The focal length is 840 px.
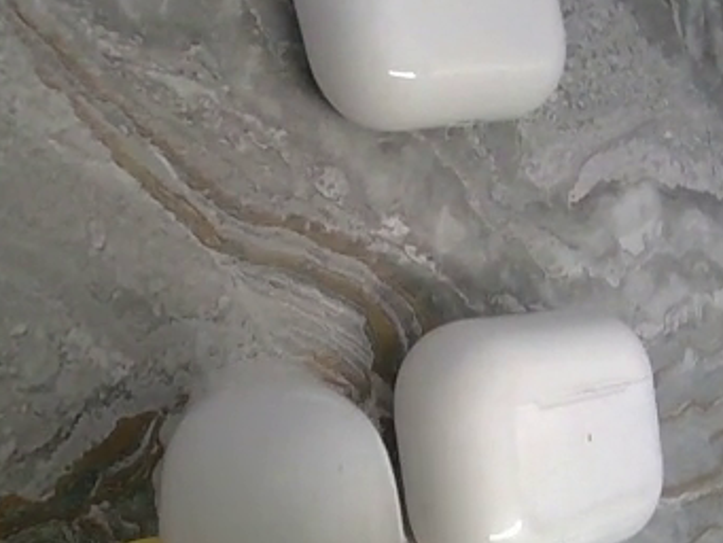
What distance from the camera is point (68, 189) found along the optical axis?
11.2 centimetres

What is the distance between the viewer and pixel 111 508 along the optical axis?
10.9 cm

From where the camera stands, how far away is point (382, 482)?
7.4 cm

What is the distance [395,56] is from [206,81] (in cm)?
3.1

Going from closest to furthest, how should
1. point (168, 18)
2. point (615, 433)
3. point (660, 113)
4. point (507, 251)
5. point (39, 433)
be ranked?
point (39, 433) < point (168, 18) < point (615, 433) < point (507, 251) < point (660, 113)

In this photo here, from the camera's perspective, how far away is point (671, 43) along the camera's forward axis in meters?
0.236

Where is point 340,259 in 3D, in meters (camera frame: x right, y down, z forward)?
(-0.004, -0.002, 0.143)

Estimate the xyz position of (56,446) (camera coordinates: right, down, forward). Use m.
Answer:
(-0.040, 0.023, 0.105)

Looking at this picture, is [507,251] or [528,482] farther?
[507,251]

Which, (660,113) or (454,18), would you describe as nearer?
(454,18)

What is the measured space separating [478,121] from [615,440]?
63 mm

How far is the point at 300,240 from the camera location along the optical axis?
0.454ft

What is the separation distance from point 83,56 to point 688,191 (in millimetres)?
168

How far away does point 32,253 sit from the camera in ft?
0.352

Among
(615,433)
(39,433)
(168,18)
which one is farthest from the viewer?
(615,433)

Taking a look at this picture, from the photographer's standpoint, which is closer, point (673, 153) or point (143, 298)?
point (143, 298)

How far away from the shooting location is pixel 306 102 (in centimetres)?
14.4

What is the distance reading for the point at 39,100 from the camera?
112mm

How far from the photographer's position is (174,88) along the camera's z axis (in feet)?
0.416

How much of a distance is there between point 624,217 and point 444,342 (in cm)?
8.8

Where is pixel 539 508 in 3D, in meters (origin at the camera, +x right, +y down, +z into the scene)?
(0.028, 0.038, 0.136)

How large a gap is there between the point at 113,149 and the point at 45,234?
1.7cm
